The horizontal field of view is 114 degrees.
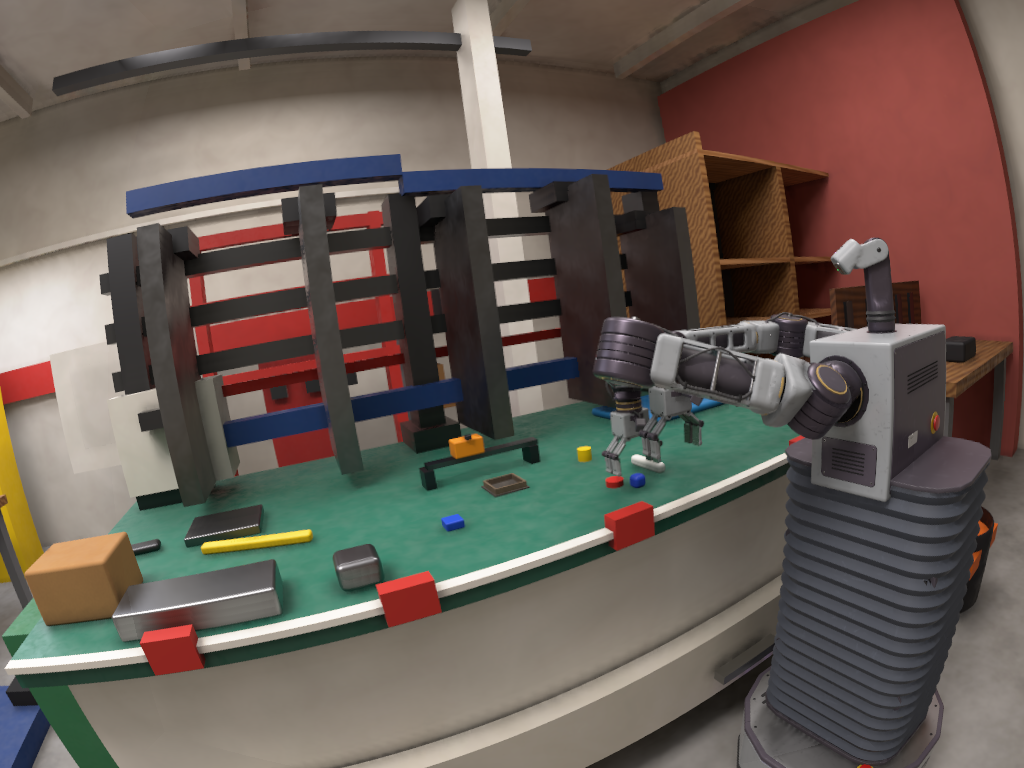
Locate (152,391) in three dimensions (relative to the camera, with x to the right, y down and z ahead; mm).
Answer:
(-1182, 25, 1407)

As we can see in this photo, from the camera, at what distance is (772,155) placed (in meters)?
4.09

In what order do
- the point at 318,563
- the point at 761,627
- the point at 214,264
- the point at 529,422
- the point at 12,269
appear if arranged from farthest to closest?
the point at 12,269 > the point at 529,422 > the point at 214,264 > the point at 761,627 > the point at 318,563

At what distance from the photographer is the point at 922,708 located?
2.553 feet

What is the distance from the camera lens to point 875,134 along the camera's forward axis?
307.1 cm

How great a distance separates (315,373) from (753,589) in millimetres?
1653

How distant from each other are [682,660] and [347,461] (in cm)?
109.5

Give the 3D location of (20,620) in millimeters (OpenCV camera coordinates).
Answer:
(-1372, 660, 852)

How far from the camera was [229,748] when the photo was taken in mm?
779

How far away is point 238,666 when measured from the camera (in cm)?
79.0

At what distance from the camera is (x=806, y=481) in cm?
94.7

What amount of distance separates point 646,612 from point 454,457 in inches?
26.91

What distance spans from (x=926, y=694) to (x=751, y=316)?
348.1 cm

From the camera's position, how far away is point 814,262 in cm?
387.7

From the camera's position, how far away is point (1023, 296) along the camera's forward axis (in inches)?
94.53

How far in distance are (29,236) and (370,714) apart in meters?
4.84

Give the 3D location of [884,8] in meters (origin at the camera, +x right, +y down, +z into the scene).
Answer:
(2.962, -2.986, 2.535)

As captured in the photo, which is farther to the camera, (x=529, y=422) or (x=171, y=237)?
(x=529, y=422)

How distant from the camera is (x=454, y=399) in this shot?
1.87 metres

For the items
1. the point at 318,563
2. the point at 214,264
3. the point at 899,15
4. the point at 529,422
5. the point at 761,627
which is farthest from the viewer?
the point at 899,15

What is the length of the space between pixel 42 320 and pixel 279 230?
2.70 m

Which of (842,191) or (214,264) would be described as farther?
(842,191)

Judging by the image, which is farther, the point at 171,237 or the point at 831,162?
the point at 831,162
